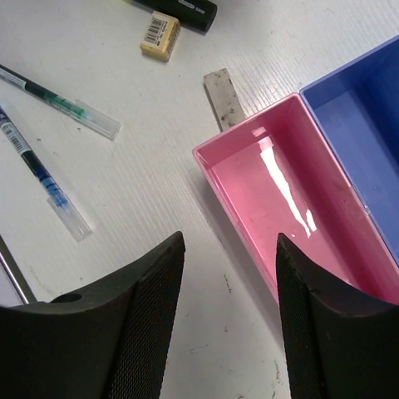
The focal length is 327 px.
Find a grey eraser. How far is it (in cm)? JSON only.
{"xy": [223, 98], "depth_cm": 25.9}
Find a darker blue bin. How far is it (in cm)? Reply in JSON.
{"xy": [392, 75], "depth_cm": 22.1}
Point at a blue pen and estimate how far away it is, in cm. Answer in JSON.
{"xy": [35, 166], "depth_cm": 26.3}
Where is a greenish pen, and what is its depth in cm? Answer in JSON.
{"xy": [47, 95], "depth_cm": 26.6}
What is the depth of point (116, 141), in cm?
27.0
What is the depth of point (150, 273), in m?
0.097
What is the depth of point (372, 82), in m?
0.248
